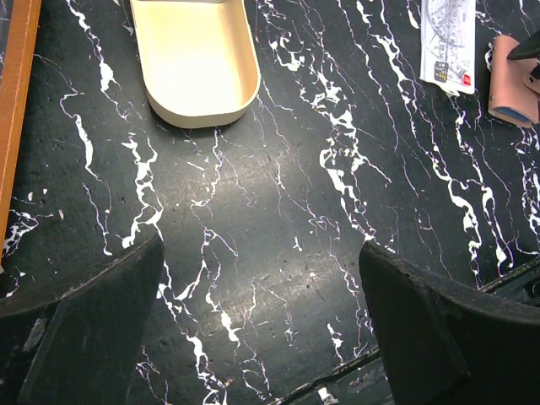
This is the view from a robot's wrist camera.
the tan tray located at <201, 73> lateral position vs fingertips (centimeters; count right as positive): -6.3
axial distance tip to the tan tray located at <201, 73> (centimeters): 22.9
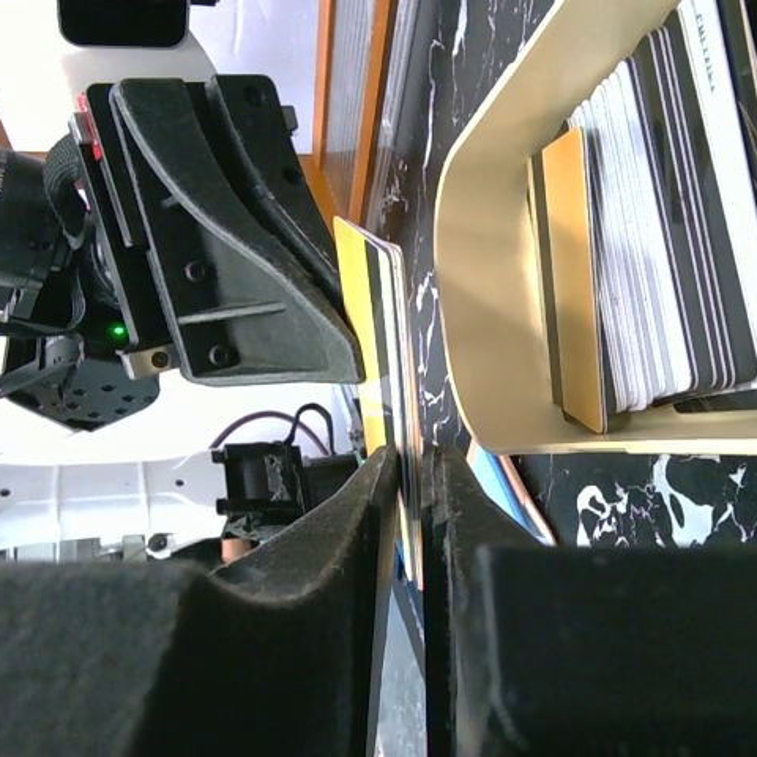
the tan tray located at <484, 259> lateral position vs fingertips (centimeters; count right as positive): 2.4
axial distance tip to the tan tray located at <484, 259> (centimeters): 10.1
